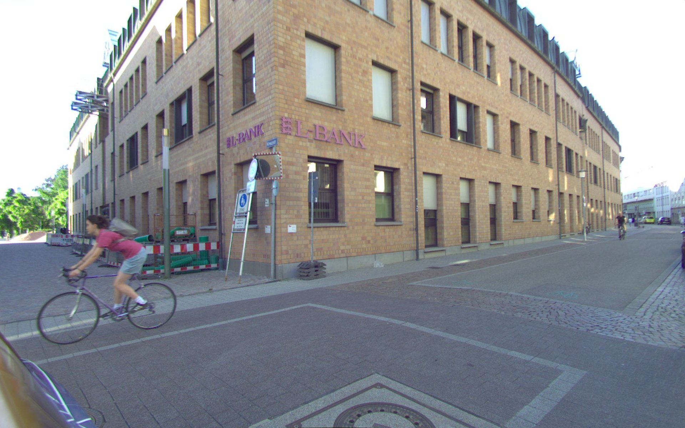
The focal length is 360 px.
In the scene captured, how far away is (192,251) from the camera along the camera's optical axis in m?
11.7

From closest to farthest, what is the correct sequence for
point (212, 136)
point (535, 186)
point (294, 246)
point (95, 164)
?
point (294, 246) → point (212, 136) → point (535, 186) → point (95, 164)

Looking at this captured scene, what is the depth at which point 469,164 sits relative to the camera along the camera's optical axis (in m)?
17.4

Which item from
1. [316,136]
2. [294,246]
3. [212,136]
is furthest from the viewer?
[212,136]

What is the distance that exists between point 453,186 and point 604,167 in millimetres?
40132

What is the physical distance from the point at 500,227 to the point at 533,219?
4.47 m

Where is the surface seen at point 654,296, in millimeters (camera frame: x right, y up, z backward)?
(6074, -1551, -6821)

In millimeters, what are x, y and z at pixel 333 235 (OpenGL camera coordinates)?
(-133, -695, -11279)

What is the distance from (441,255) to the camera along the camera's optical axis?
1543 cm

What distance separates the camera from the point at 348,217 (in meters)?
11.7

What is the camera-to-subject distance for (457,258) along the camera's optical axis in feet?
49.5

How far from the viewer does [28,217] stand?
66502 mm

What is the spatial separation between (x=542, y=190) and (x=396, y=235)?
623 inches

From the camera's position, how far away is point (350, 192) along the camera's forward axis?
39.0 ft

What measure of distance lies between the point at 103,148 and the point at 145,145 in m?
12.9

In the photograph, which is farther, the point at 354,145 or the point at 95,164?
the point at 95,164

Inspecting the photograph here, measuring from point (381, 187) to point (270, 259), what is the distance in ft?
18.3

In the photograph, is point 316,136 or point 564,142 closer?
point 316,136

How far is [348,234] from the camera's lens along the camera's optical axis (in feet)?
38.5

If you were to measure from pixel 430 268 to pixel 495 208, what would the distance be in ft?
31.4

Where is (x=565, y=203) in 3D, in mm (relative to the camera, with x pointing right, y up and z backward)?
(17903, 739, -27935)

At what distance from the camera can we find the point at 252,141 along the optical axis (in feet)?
35.9
